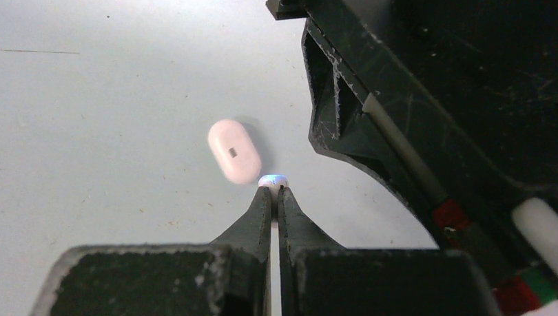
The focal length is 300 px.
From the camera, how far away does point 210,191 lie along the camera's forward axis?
0.959ft

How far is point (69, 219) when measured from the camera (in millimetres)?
244

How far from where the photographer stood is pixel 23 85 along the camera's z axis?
0.794 ft

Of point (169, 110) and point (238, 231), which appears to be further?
point (169, 110)

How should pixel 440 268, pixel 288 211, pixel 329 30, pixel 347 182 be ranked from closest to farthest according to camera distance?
pixel 440 268 < pixel 329 30 < pixel 288 211 < pixel 347 182

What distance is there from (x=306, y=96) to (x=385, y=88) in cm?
29.4

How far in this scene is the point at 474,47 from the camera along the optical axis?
53 millimetres

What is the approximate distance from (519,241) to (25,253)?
1.008 feet

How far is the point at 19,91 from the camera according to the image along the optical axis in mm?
240

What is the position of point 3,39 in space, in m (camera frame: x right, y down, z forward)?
(-0.227, -0.097, 0.241)

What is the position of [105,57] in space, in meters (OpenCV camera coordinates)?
(-0.160, -0.092, 0.269)

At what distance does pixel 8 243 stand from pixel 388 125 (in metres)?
0.294

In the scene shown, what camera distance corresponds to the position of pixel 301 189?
0.332 meters

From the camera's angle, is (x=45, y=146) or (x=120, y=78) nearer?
(x=45, y=146)

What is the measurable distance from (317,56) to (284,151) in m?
0.213

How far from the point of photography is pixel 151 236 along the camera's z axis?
26.7 cm

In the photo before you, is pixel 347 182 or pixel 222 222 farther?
pixel 347 182

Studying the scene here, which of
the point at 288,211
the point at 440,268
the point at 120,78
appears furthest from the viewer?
the point at 120,78

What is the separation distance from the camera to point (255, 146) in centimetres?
31.0

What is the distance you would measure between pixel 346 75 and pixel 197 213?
0.238m

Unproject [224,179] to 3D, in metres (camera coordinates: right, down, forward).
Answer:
(-0.055, 0.022, 0.299)

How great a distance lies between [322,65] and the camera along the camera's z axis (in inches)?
4.90

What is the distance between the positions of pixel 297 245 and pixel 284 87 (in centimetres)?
28.0
